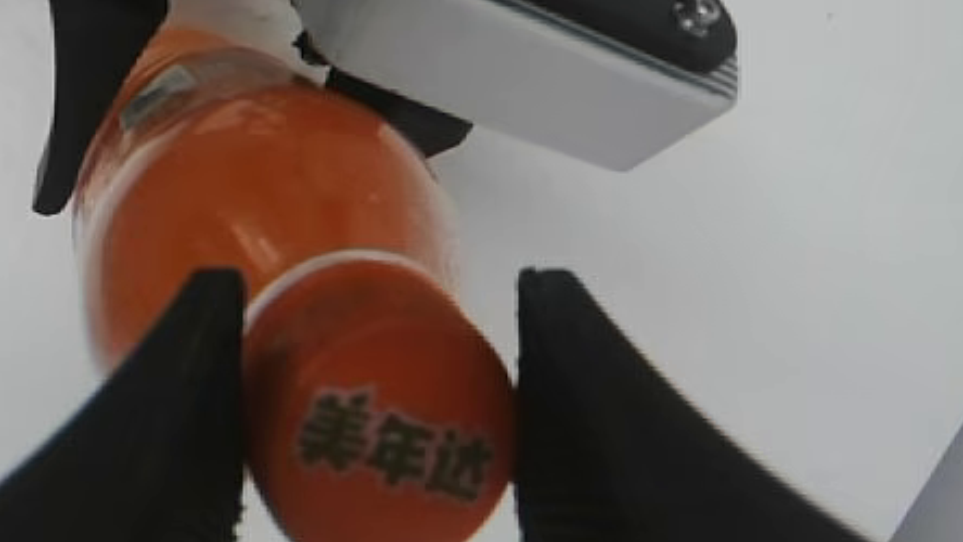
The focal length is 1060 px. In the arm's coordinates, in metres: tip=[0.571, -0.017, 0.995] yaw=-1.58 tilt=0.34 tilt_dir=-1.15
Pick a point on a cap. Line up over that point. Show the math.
Cap: at (380, 449)
Where the gripper would land: (385, 353)
Error right in the image ≈ -0.003 m
Error up in the image ≈ -0.007 m
Image right, in the arm's axes = (cos(yaw), sin(yaw)) = (cos(-1.58), sin(-1.58)) = (-0.009, -1.000)
Image up, in the arm's axes = (-sin(yaw), cos(yaw)) = (1.000, -0.009)
Move = error right × image right + error up × image up = -0.003 × (-0.009, -1.000) + (-0.007) × (1.000, -0.009) = (-0.007, 0.003) m
New position = tip + move = (0.571, -0.017) + (-0.007, 0.003) = (0.564, -0.014) m
Length of the move = √((-0.007)² + 0.003²) = 0.008 m
Already lined up (within 0.02 m)? 0.008 < 0.02, so yes
